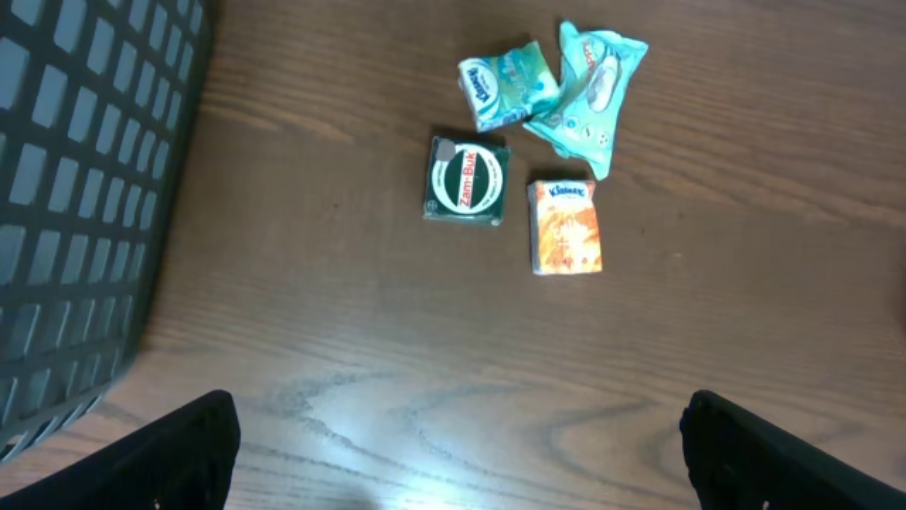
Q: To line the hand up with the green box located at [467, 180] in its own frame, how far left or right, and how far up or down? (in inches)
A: right 0.3 inches, down 1.3 inches
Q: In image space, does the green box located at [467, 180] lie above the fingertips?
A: yes
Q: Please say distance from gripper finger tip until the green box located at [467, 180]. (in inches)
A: approximately 11.1 inches
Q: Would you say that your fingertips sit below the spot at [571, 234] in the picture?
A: yes
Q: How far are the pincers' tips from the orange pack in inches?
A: approximately 11.1 inches
